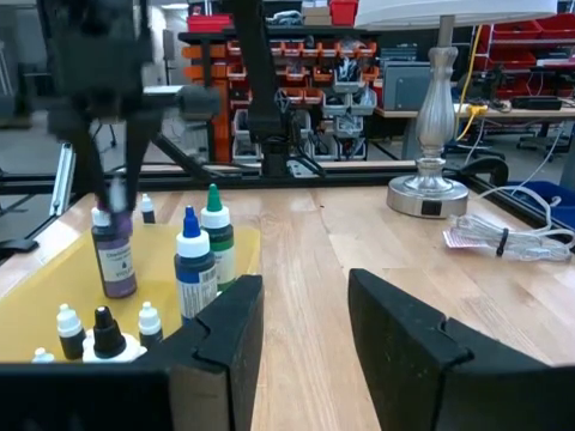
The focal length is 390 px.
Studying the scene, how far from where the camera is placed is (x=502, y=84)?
9.295 feet

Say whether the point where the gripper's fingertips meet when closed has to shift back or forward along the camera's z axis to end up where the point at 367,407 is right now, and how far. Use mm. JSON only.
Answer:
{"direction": "forward", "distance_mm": 168}

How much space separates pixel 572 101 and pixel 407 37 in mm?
1191

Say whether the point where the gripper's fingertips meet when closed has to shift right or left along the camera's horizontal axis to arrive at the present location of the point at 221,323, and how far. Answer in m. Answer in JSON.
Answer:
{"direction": "left", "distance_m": 0.018}

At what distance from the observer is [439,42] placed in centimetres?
55.8

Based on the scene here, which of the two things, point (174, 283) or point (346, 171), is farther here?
point (346, 171)

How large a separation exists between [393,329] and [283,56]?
2233 mm

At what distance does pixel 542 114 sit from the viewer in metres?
2.255

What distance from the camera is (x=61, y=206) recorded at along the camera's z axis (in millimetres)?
623

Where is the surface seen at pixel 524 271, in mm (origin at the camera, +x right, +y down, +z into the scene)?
(275, 65, 460)

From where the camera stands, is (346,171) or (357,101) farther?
(357,101)

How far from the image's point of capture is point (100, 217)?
36.3 centimetres

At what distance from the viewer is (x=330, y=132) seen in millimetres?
2307

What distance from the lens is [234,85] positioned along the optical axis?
245.8 cm

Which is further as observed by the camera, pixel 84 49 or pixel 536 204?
pixel 536 204

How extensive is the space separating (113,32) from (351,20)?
81.27 inches

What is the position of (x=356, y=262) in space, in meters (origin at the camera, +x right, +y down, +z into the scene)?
(0.083, 0.057, 0.474)

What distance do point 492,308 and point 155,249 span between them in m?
0.354

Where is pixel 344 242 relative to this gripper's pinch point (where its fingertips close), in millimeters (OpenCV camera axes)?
(70, 17, 417)

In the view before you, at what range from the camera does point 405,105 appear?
2237 millimetres

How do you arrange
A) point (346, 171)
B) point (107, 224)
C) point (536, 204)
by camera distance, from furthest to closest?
point (346, 171) > point (536, 204) > point (107, 224)

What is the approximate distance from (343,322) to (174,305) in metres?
0.168

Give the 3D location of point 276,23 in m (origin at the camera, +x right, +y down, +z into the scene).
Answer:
(-0.065, -1.039, 2.084)

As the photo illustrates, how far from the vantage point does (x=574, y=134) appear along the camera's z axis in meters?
2.665

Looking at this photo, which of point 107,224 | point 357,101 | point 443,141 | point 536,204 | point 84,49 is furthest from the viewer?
point 357,101

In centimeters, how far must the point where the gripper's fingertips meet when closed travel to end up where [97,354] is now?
13.1

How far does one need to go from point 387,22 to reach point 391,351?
22.27 inches
